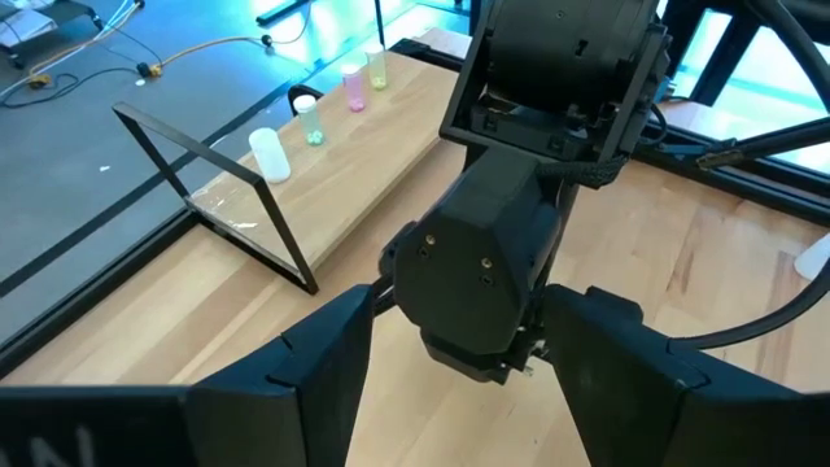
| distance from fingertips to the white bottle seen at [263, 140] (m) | 0.433 |
